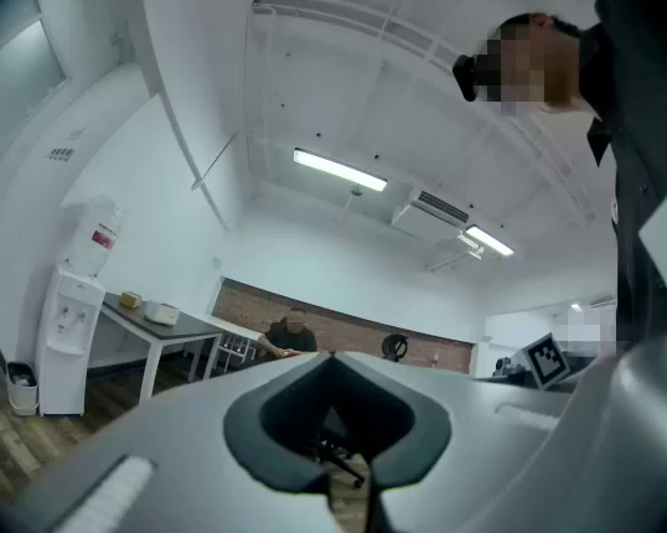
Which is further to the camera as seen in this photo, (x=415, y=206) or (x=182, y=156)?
(x=415, y=206)

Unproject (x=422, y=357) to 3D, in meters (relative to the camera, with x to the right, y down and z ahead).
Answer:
(1.749, 1.795, 3.277)

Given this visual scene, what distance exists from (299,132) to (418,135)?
5.121 ft

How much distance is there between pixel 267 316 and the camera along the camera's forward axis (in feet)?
9.356

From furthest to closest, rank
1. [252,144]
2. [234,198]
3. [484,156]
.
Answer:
1. [234,198]
2. [252,144]
3. [484,156]

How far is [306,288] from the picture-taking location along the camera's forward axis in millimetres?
3000

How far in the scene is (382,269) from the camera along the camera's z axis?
3436mm

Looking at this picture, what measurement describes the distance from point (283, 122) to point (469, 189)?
284.6cm

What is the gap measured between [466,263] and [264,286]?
4345 millimetres

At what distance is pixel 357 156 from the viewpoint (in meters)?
2.394

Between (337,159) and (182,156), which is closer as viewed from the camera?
(182,156)

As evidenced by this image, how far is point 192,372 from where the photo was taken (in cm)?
161.2

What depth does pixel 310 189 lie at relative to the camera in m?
3.089

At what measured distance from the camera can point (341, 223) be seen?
11.473ft

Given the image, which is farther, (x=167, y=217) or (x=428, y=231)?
(x=428, y=231)

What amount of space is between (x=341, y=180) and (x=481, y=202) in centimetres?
231.2

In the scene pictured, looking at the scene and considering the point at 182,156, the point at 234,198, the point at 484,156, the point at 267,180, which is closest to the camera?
the point at 182,156

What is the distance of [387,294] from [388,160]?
2.222 metres

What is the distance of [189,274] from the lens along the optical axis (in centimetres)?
203.1

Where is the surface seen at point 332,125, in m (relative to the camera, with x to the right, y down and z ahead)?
(-0.002, -1.808, 2.065)

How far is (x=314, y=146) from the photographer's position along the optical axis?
227.3 centimetres

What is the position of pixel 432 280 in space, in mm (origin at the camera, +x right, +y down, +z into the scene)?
(2070, 300, 3664)

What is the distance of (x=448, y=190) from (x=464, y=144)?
30.54 inches
